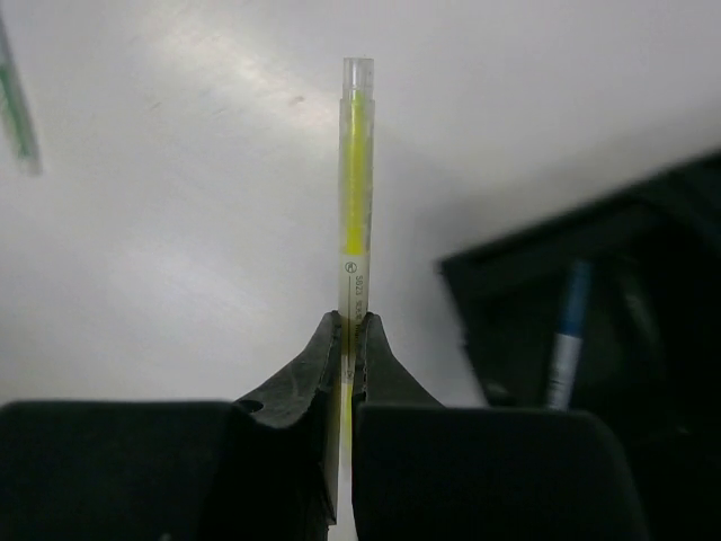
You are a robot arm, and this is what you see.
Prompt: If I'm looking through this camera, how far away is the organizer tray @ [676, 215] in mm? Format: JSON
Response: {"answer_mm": 199}

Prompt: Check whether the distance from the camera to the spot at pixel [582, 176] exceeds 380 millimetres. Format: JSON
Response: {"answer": false}

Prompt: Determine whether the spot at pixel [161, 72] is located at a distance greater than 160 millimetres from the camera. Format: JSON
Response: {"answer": true}

